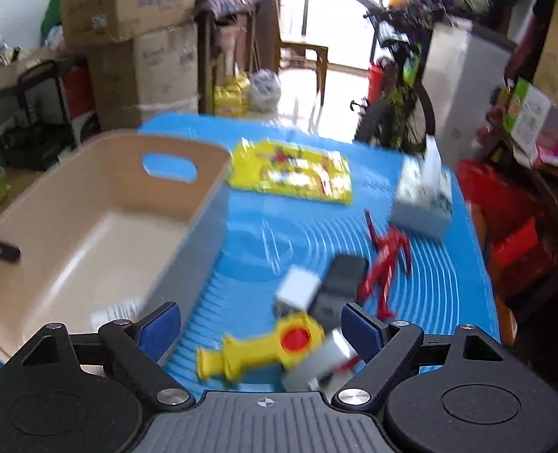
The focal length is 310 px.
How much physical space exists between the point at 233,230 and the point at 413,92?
89.7 centimetres

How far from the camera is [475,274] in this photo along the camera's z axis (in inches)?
14.80

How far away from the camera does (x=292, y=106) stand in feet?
6.456

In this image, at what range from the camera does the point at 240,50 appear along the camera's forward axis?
5.633 feet

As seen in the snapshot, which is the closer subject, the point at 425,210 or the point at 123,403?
the point at 123,403

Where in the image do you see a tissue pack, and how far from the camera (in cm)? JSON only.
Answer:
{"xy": [424, 195], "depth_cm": 40.6}

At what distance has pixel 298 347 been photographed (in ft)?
0.799

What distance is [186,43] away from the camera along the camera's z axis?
103.8 centimetres

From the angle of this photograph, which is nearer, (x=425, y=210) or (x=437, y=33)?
(x=425, y=210)

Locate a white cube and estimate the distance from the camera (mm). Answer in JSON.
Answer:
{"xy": [298, 288], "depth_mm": 317}

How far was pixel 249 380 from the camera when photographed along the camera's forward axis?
0.258 metres

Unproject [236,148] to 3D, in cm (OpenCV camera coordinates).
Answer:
(-7.4, -13.9, 53.3)

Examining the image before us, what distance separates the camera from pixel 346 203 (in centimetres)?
46.4

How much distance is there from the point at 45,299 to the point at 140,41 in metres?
0.877

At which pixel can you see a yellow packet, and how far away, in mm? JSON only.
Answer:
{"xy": [292, 172], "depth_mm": 503}

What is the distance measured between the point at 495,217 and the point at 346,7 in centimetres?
262.5

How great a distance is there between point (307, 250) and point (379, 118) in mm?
497

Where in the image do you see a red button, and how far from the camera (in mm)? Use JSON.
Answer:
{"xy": [295, 339], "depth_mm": 248}

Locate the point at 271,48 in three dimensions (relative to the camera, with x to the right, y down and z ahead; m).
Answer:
(-0.041, -1.217, 1.857)

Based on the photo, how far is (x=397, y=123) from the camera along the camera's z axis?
90.3cm

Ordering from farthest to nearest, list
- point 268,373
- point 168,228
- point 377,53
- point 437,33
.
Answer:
1. point 377,53
2. point 437,33
3. point 168,228
4. point 268,373
